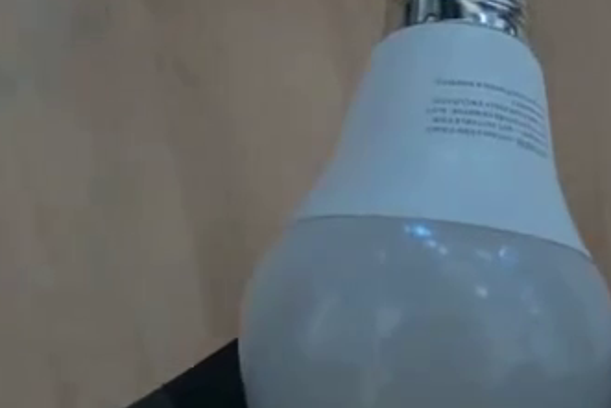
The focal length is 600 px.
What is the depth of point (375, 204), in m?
0.078
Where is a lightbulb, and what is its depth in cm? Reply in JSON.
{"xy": [431, 355], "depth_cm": 7.0}
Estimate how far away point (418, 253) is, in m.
0.073
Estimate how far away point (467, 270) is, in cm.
7.2
